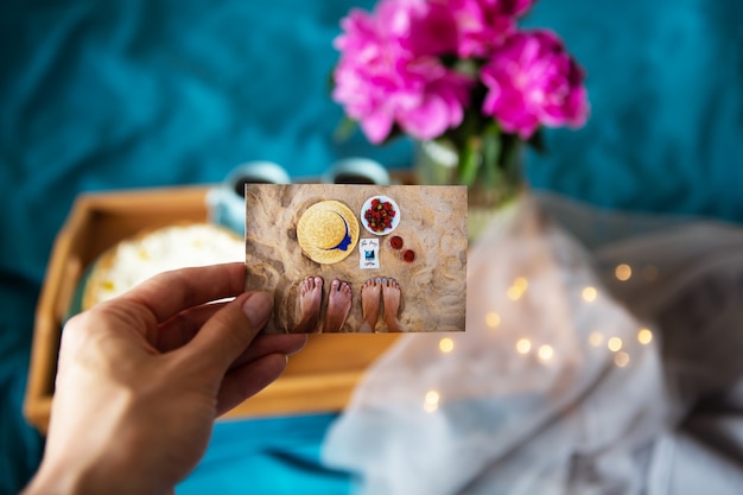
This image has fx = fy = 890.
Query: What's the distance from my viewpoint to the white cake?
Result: 0.896 m
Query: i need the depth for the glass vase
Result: 1.146 m
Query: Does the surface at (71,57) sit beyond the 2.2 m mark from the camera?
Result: no
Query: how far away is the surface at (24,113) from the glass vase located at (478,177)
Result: 0.795 m
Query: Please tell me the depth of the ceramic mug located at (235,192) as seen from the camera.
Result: 1.108 m
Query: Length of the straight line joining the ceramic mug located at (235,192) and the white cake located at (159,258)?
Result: 0.231 m
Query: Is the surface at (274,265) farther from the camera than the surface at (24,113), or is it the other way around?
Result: the surface at (24,113)
